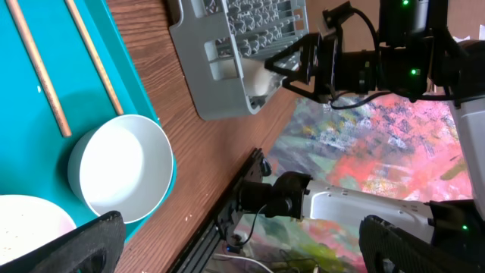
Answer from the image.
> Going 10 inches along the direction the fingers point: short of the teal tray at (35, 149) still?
no
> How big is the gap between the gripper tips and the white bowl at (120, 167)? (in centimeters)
The fingertips are 25.8 centimeters from the white bowl at (120, 167).
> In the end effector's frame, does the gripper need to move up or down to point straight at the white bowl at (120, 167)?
To aim directly at the white bowl at (120, 167), the end effector must shift, in its own frame, down.
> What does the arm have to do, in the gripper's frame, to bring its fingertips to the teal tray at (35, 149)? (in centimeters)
Measured from the fingertips in the gripper frame, the teal tray at (35, 149) lies 19.8 centimeters left, 4.0 centimeters down and 13.3 centimeters forward.
